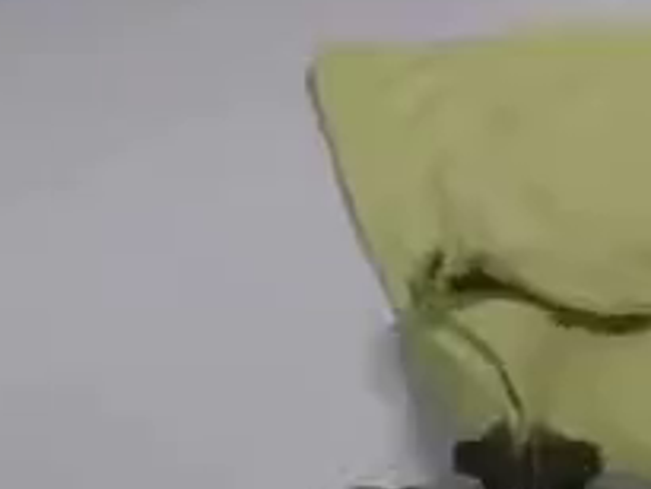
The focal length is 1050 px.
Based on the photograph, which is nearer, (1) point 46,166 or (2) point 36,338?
(2) point 36,338

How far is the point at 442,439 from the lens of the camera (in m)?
0.248

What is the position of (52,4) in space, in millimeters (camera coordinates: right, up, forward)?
(-152, 136, 613)

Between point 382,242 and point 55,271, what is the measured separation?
0.339 ft

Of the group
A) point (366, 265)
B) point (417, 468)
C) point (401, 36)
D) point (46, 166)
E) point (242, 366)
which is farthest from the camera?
point (401, 36)

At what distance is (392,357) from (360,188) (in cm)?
9.5

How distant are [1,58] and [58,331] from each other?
0.869 ft

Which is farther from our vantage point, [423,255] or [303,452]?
[423,255]

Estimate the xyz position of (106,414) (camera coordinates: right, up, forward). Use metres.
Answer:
(-0.054, -0.042, 0.274)

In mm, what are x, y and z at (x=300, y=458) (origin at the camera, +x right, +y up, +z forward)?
(-5, -50, 250)

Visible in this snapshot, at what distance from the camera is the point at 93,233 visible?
36.5 cm

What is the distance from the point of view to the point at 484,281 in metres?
0.305

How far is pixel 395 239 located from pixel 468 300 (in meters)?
0.045

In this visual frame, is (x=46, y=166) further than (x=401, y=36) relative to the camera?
No

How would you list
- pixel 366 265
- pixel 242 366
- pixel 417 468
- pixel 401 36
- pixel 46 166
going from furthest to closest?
pixel 401 36, pixel 46 166, pixel 366 265, pixel 242 366, pixel 417 468

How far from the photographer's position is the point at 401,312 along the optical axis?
0.971 ft

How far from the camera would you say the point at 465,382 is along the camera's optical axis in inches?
9.98

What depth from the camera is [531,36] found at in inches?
18.35

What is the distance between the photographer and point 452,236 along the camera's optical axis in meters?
0.319

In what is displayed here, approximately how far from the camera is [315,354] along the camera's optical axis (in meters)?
0.287

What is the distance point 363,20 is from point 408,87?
0.125m

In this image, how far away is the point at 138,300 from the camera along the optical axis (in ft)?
1.055

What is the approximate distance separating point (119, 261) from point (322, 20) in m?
0.245
